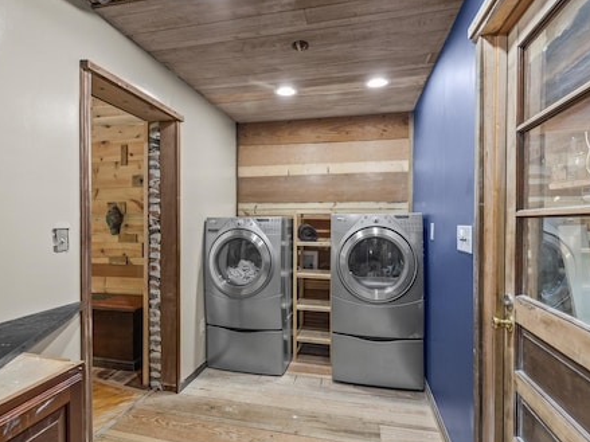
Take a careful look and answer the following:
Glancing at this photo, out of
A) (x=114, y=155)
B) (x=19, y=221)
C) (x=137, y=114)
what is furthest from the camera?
(x=114, y=155)

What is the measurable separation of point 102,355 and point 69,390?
2.15 meters

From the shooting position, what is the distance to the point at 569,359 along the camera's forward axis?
0.99 metres

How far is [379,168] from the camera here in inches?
133

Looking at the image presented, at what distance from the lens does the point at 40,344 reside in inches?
52.7

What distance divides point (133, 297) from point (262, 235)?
1.52 m

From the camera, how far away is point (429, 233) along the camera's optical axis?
8.33ft

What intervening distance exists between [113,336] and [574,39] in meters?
3.44

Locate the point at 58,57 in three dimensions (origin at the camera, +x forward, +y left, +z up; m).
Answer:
(1.46, 1.06, 0.73)

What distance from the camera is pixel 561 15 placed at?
1.06 metres

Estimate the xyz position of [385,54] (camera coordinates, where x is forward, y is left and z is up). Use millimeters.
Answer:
(2157, -543, 1023)

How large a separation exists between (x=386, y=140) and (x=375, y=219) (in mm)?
1081

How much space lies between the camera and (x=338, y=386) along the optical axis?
8.77 ft

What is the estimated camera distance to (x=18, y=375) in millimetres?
1011

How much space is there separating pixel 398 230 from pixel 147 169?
1.95 metres

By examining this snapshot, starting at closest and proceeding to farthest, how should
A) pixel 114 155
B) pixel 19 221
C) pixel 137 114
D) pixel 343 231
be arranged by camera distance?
pixel 19 221 < pixel 137 114 < pixel 343 231 < pixel 114 155

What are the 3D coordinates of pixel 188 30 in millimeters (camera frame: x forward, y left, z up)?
(1820, 582, 1029)

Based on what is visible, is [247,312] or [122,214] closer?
[247,312]

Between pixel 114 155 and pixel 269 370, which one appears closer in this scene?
pixel 269 370

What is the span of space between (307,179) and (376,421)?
219 centimetres

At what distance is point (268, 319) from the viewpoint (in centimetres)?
278

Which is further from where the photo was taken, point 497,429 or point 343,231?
point 343,231

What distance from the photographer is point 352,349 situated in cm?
267
